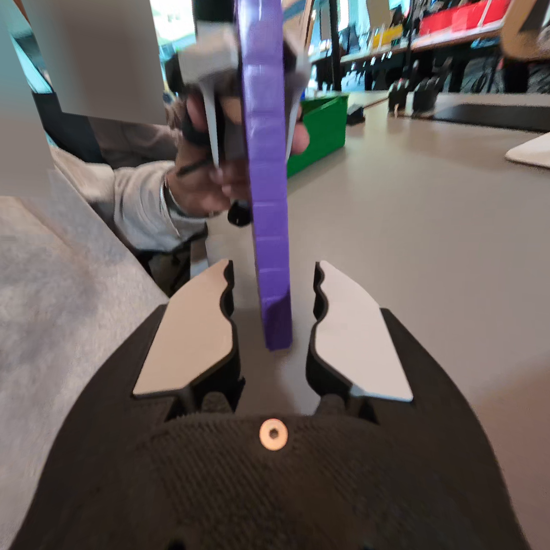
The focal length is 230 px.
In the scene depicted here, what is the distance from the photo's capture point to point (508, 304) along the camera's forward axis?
0.199 meters

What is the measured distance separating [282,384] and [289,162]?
456 mm

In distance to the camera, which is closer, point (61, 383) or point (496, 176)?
point (61, 383)

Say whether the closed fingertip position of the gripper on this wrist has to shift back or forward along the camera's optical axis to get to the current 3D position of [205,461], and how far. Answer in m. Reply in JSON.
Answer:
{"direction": "back", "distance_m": 0.100}

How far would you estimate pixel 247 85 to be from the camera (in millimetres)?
99

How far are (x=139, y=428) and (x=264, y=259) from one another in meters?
0.086

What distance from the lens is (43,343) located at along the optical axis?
0.634ft

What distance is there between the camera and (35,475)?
144 millimetres

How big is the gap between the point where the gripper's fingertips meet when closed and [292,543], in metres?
0.120

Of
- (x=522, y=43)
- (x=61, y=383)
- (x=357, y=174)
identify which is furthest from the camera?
(x=357, y=174)

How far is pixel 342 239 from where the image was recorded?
320 mm

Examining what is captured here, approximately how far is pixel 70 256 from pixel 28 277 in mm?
45

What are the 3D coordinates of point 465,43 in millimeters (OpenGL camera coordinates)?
(1250, 1517, -1515)

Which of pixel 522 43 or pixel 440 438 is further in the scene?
pixel 522 43

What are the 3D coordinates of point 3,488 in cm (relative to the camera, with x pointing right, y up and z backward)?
(-15.8, -12.4, -13.4)

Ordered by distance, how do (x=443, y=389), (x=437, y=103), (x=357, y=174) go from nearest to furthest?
(x=443, y=389) < (x=357, y=174) < (x=437, y=103)

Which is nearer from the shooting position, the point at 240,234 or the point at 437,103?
the point at 240,234

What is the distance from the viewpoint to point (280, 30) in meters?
0.095

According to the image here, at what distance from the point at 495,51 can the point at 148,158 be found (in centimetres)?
208.4

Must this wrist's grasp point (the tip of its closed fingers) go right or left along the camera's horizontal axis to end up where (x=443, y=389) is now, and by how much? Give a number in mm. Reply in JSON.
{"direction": "right", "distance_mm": 47}

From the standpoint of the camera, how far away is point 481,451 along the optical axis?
52 mm

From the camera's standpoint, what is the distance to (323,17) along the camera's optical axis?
2.964 meters

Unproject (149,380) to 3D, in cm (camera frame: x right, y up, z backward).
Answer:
(-3.5, -3.0, -6.5)

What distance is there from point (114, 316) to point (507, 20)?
0.604 metres

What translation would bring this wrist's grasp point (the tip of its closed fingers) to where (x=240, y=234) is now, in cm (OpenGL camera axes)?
(-5.9, 6.3, -25.6)

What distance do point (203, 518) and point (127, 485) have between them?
0.052ft

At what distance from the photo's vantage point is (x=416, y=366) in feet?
0.233
